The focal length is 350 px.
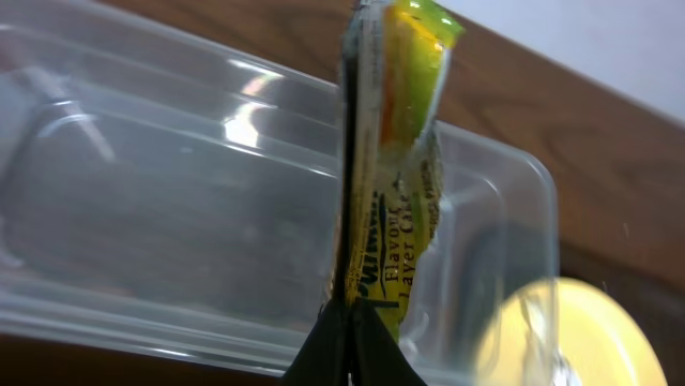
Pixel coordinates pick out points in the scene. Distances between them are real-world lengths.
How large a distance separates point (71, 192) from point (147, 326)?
0.097m

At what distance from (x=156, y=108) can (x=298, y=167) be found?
108mm

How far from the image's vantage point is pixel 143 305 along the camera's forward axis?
0.690 ft

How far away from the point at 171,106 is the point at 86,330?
0.153 m

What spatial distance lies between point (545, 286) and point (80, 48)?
0.391m

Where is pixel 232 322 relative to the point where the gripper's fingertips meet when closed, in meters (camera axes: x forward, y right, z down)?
(0.127, -0.071, 0.048)

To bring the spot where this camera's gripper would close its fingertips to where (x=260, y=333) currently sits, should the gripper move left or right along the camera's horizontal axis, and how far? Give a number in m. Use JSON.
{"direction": "left", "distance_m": 0.054}

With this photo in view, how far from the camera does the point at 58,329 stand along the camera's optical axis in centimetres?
19.7

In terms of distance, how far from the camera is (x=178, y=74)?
0.845 ft

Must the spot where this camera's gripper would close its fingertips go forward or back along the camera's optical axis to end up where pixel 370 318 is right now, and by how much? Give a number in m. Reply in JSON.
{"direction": "back", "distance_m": 0.018}

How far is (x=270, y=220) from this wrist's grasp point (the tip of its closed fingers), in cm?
16.2

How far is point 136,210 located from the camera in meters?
0.224

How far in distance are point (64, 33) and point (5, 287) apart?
172mm

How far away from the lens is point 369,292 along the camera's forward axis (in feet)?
0.302

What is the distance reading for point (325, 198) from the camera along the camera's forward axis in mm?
264

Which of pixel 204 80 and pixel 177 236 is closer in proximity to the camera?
pixel 177 236

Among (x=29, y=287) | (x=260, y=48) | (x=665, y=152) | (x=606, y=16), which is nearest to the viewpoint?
(x=29, y=287)

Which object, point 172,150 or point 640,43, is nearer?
point 172,150

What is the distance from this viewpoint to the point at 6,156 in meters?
0.209

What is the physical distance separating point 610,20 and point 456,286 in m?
0.287

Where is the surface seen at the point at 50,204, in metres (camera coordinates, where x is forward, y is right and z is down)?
(0.211, -0.181, 0.006)

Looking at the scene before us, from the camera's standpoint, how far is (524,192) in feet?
1.065

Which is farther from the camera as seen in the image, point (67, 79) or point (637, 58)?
point (637, 58)

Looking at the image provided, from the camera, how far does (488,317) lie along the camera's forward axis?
0.908 ft

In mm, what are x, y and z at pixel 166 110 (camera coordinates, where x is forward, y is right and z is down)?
(247, -128, -59)

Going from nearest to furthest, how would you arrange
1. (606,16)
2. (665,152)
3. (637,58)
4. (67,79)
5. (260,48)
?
(67,79)
(260,48)
(606,16)
(637,58)
(665,152)

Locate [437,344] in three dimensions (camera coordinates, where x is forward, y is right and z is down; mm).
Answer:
(256, 68, 112)
